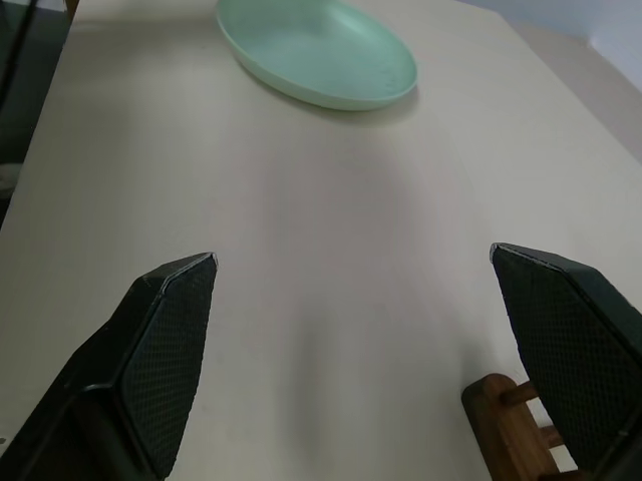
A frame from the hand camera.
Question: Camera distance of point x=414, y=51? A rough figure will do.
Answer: Somewhere near 435 mm.

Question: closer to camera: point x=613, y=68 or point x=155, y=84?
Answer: Point x=155, y=84 is in front.

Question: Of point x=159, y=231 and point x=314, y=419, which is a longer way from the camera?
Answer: It would be point x=159, y=231.

